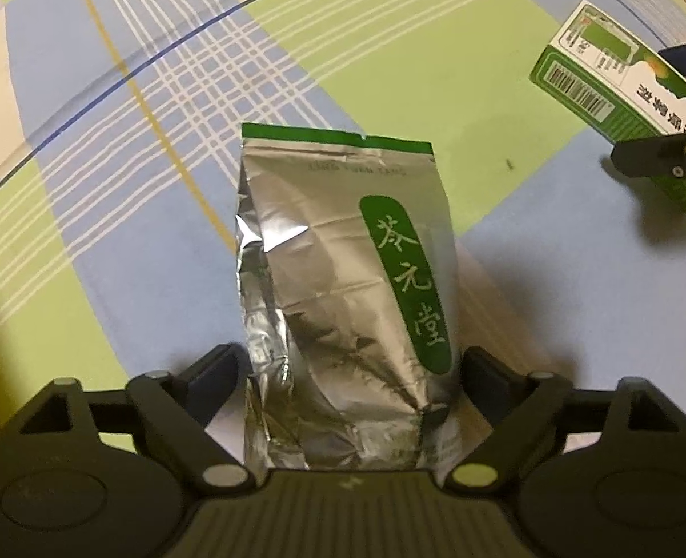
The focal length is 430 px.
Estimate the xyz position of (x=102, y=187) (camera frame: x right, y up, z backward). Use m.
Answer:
(-0.112, 0.041, -0.173)

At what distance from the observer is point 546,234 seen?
6.62 inches

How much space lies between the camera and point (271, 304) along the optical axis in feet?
0.415

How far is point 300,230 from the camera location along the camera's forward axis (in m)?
0.126

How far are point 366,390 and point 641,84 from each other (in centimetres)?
18.5

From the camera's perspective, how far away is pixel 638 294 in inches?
6.44

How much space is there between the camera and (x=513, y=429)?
0.244 ft

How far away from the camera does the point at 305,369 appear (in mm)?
122

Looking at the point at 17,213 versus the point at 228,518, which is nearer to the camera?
the point at 228,518

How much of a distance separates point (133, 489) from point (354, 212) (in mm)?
100

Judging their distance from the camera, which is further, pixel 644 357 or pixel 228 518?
pixel 644 357

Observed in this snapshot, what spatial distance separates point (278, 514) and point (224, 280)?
12.1 centimetres

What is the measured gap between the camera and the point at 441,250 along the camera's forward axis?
14.0cm

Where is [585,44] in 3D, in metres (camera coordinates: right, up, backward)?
(0.114, 0.108, -0.155)

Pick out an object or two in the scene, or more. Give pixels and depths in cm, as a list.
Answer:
- box [618,95]: 15.1 cm
- silver foil tea bag [348,285]: 12.3 cm

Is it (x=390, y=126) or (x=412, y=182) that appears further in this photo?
(x=390, y=126)

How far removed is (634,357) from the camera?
0.159m

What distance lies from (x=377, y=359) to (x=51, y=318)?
0.486ft
